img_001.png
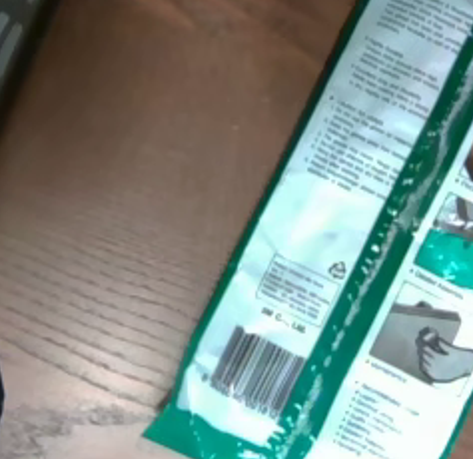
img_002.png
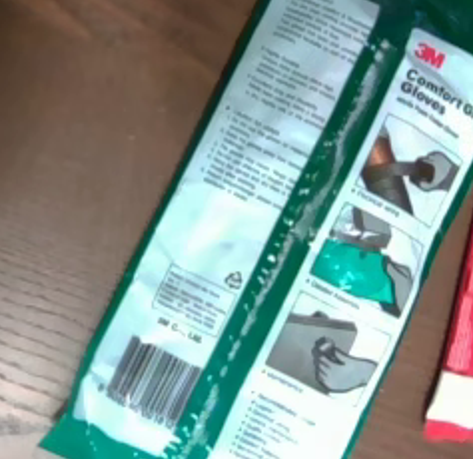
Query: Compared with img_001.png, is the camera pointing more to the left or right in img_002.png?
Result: right
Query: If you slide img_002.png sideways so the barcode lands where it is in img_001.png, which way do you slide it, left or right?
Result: right
